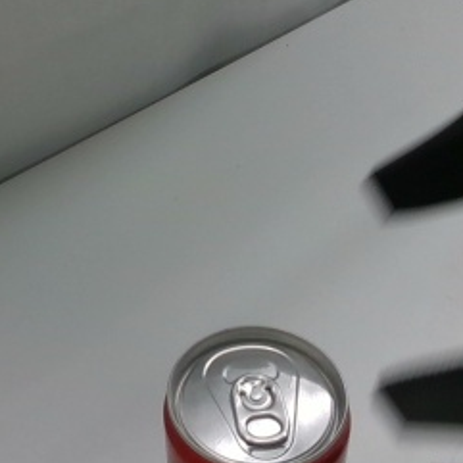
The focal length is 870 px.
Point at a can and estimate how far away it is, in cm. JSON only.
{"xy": [256, 402], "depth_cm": 23.7}
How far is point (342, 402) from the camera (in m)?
0.235
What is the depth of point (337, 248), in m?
0.475
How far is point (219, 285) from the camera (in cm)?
46.9
